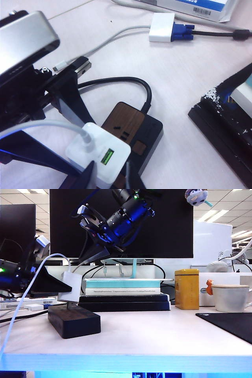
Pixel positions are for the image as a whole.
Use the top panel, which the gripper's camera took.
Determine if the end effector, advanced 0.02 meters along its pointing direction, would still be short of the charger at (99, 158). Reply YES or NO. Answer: YES
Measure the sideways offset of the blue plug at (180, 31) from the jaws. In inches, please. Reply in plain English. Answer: In the left-right direction, the blue plug at (180, 31) is displaced from the claw by 3.8 inches right.
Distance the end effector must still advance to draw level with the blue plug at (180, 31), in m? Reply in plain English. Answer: Only counting the approach direction, the blue plug at (180, 31) is forward of the fingertip plane by 0.264 meters.
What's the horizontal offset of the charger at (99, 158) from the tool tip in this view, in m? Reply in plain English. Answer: Taken left-right from the claw, the charger at (99, 158) is located 0.017 meters left.
